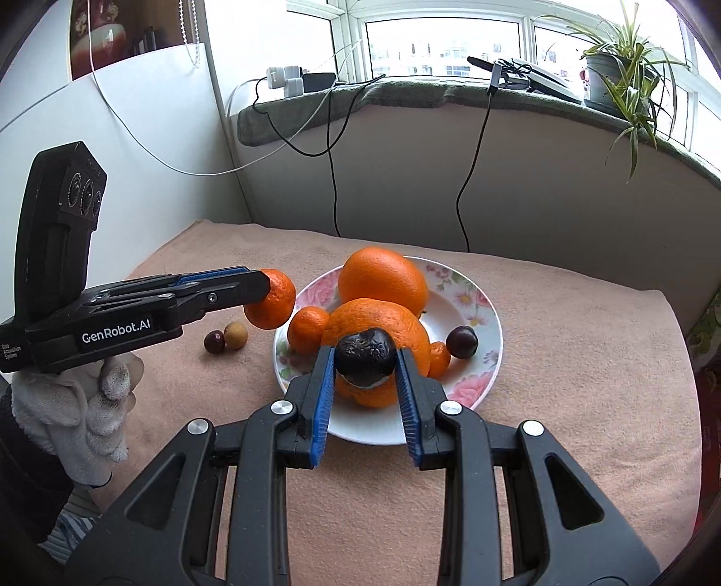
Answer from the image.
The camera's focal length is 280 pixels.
What distance separates the point at 357,416 from the camera?
~0.17 m
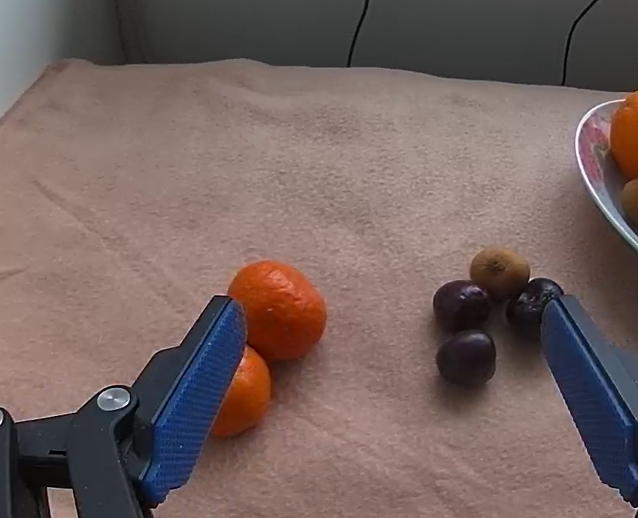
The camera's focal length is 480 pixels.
What distance separates the point at 520,476 from the camera?
~0.16 m
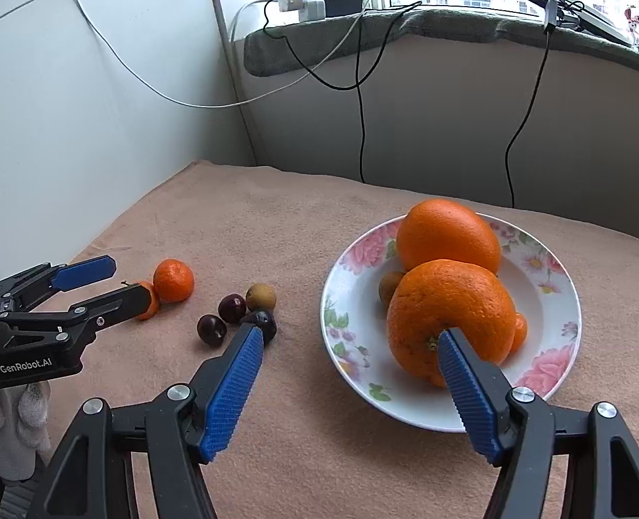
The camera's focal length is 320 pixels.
What distance separates the point at 333,203 from the camera?
~0.34 m
